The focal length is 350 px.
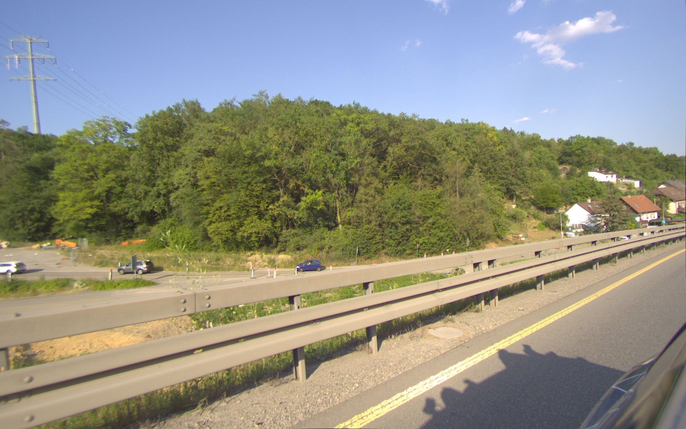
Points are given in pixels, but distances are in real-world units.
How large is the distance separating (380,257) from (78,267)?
46114mm

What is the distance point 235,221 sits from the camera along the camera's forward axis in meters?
55.0

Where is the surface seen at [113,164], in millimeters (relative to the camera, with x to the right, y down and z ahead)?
(-41707, -8197, 65683)

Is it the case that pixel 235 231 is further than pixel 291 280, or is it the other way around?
pixel 235 231

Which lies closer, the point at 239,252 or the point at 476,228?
the point at 239,252

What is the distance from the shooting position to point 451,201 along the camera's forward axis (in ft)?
201

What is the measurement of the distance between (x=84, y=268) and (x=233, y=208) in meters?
23.7

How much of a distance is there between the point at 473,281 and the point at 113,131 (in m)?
70.0

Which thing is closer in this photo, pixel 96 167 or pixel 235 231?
pixel 235 231

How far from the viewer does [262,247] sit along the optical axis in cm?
5961

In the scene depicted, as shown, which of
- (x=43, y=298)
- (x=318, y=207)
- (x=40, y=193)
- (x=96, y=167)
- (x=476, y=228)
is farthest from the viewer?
(x=40, y=193)

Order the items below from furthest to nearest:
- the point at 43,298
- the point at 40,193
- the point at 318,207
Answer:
the point at 40,193, the point at 318,207, the point at 43,298

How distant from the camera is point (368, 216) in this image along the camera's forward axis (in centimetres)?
5760

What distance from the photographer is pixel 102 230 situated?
71379mm

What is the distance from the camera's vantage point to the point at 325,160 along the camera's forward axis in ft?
188

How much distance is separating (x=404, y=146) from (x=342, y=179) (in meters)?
22.2

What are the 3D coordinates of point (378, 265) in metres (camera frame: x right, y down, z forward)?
(6.15, 8.04, 54.28)

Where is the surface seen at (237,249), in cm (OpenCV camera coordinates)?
(-1677, 621, 5894)

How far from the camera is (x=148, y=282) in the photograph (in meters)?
41.5

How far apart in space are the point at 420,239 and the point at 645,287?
52981 mm

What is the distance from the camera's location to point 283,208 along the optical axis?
181ft

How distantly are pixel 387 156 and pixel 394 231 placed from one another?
22253 mm

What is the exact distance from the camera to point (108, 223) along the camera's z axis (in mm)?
71587
